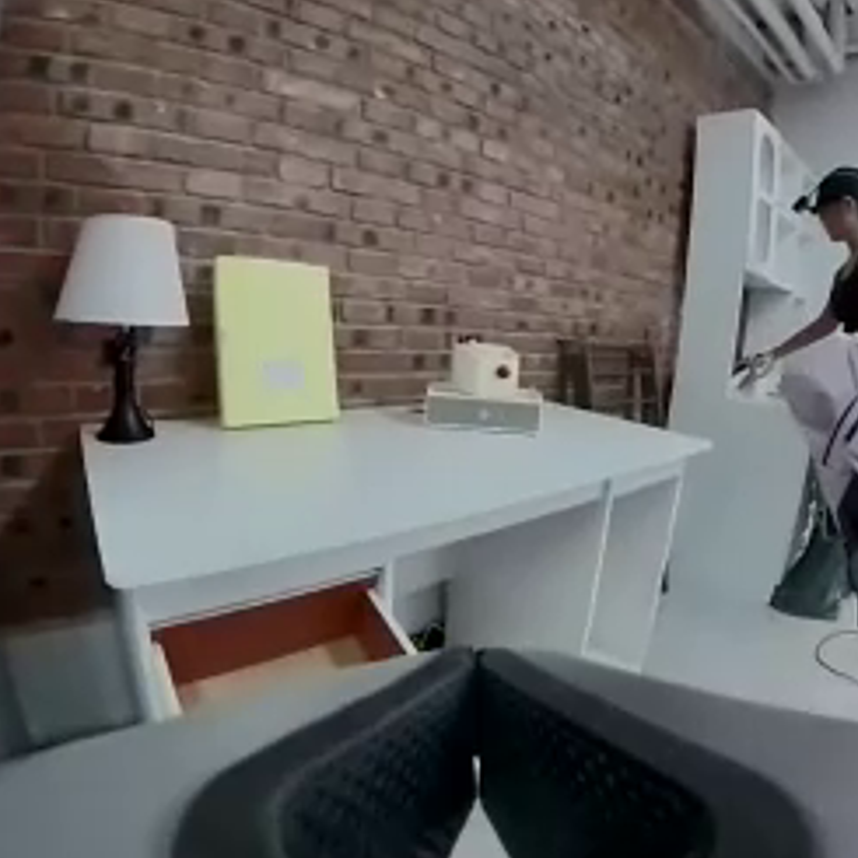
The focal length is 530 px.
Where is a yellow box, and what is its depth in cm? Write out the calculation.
Position in the image: (274, 306)
Edges: (219, 343), (331, 334)
Apparent size = sqrt((331 - 219)**2 + (343 - 334)**2) = 112 px
Physical size ~ 21.7 cm
Depth = focal length * physical size / apparent size = 530 * 21.7 / 112 = 102.7 cm
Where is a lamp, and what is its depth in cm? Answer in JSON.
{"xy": [117, 281], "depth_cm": 68.6}
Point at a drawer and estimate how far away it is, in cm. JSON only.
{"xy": [236, 656], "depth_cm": 60.3}
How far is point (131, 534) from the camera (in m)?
0.484
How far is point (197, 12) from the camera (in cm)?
80.7
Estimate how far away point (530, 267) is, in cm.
151.7
